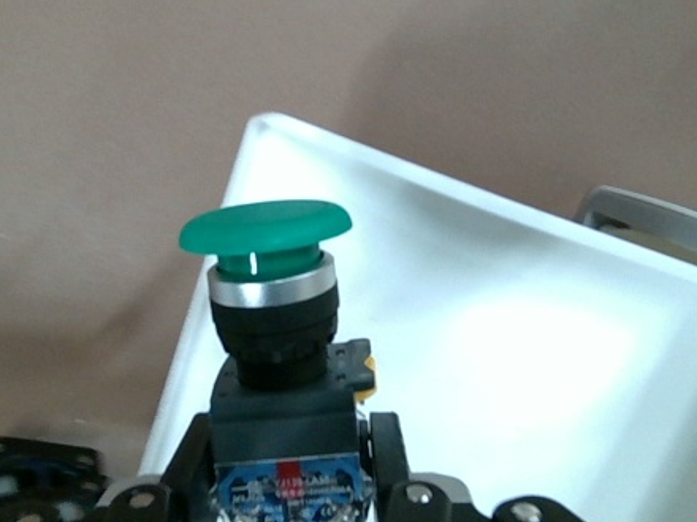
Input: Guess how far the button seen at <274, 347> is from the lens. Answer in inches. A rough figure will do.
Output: Around 5 in.
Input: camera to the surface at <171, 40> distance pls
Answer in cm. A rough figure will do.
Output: The surface at <171, 40> sits about 28 cm away.
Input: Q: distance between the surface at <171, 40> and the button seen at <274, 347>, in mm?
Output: The distance is about 201 mm.
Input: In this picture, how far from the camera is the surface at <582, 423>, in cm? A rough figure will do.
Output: 25 cm.
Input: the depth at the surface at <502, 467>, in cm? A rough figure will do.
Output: It's 27 cm away.
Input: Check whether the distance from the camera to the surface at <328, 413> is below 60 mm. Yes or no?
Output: No
